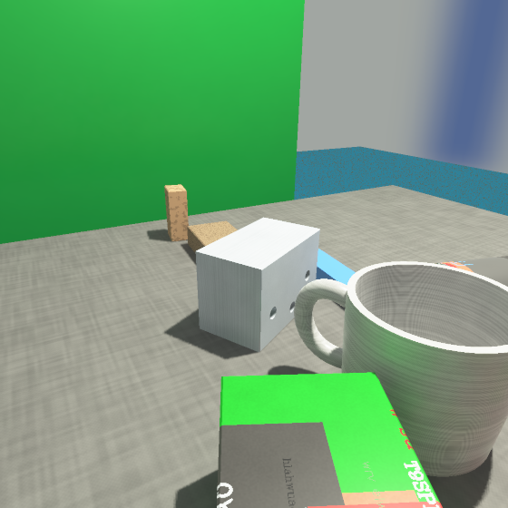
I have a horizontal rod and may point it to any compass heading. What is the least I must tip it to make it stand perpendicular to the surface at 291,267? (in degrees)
0

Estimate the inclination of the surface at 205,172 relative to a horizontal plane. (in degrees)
90

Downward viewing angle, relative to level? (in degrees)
23

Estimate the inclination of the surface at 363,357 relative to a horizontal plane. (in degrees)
87

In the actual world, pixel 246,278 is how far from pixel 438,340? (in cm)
11

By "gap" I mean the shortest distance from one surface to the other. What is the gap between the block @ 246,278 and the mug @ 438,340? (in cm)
2

